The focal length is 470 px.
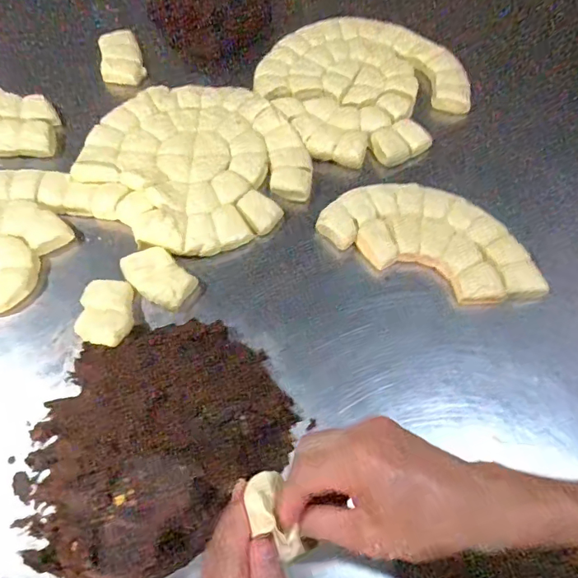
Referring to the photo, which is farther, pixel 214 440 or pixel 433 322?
pixel 433 322

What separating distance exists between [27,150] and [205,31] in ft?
1.764

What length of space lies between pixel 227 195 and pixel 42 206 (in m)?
0.258

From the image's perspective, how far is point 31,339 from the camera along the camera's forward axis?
1.892 ft

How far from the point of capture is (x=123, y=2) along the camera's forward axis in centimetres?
95.3

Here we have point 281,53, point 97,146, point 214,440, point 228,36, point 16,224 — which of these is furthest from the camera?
point 228,36

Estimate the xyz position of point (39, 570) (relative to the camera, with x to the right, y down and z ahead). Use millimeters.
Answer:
(-248, 279, 462)

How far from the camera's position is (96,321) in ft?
1.852

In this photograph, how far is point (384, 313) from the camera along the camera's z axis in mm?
619

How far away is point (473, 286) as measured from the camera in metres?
0.620

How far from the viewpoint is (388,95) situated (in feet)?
2.587

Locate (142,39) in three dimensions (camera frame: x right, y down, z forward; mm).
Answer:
(-310, -530, 989)

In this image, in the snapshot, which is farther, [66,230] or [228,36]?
[228,36]

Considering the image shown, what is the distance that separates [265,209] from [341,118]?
0.733ft

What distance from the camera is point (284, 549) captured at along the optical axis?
0.288 m

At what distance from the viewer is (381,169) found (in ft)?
2.421

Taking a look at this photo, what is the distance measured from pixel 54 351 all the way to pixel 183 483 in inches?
9.43

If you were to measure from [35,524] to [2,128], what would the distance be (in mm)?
579

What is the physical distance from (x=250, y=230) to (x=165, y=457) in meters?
0.318

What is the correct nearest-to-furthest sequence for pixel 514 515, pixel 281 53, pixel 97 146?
pixel 514 515 → pixel 97 146 → pixel 281 53

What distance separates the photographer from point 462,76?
0.805 m

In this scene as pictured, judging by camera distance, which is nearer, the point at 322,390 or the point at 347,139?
the point at 322,390

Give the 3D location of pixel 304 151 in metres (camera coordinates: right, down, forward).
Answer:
(0.024, -0.214, 0.724)
